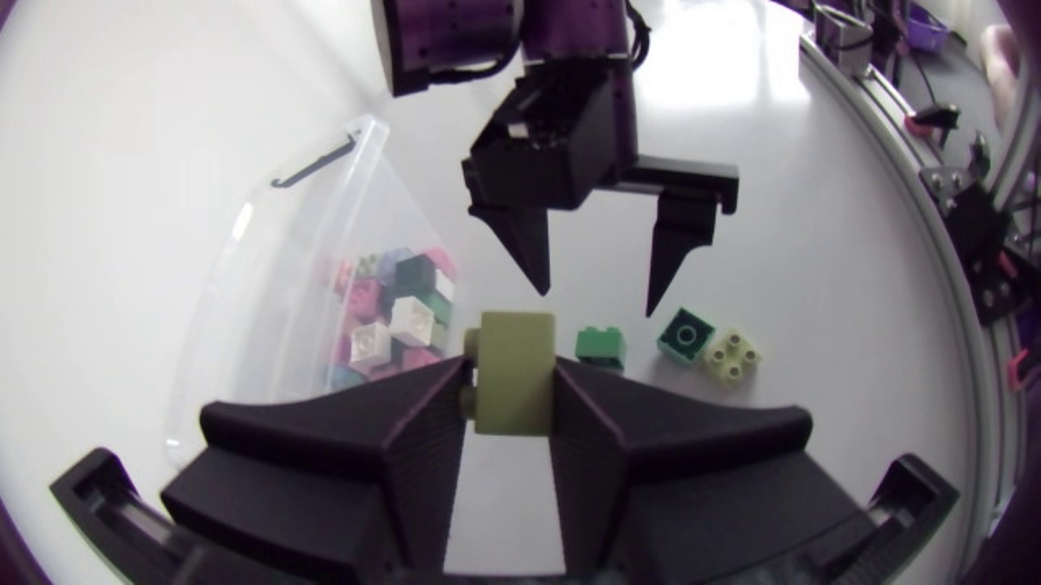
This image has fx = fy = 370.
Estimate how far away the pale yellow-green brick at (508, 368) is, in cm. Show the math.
Physical size ≈ 3.4 cm
Opposite edges: (505, 434), (511, 312)
Size in pixels = √((511 − 505)² + (434 − 312)²) = 122 px
Distance = focal length × physical size / size in pixels = 370 × 3.4 / 122 = 10.3 cm
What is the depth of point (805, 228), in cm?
23.9
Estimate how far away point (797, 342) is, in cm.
20.3
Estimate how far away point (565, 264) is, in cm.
32.5
